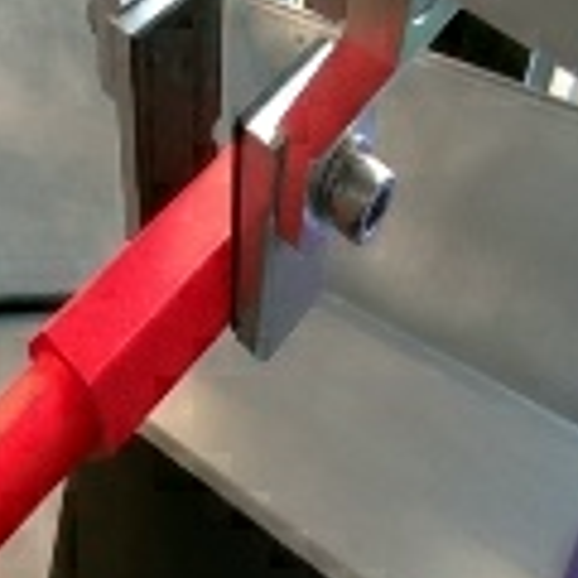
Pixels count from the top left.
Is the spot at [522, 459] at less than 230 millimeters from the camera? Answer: no
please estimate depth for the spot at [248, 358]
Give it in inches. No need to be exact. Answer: 16 inches
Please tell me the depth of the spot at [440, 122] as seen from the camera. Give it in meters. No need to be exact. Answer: 0.57 meters
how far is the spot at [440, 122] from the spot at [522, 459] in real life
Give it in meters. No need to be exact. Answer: 0.22 meters
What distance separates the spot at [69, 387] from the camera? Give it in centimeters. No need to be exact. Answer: 12 centimeters
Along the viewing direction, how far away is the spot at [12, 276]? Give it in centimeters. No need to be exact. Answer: 33 centimeters
